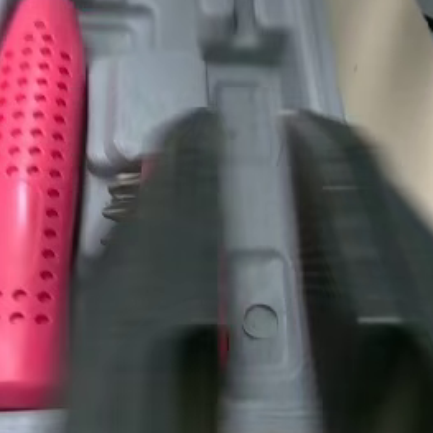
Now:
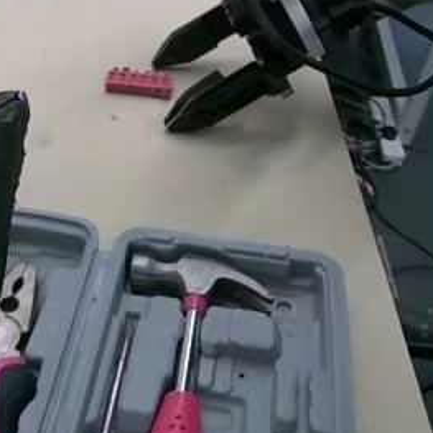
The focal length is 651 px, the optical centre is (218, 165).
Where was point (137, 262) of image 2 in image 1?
out of view
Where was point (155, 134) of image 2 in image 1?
out of view
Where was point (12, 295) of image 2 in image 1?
out of view
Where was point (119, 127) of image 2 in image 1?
out of view
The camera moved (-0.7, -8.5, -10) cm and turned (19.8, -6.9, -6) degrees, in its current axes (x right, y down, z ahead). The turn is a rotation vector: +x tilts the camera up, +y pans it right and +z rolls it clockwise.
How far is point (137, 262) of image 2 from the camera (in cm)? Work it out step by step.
Same point in image 1: out of view, so can't triangulate
Estimated depth ≈ 33.3 cm
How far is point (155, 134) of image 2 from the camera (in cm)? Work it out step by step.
Same point in image 1: out of view, so can't triangulate
Estimated depth ≈ 45.0 cm
